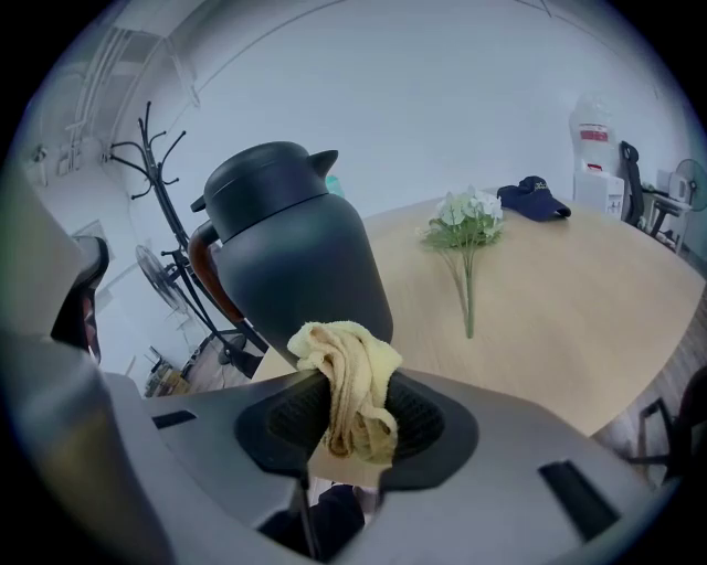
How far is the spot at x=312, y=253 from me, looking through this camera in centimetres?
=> 9.7 cm
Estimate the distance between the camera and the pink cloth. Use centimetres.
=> No pink cloth visible
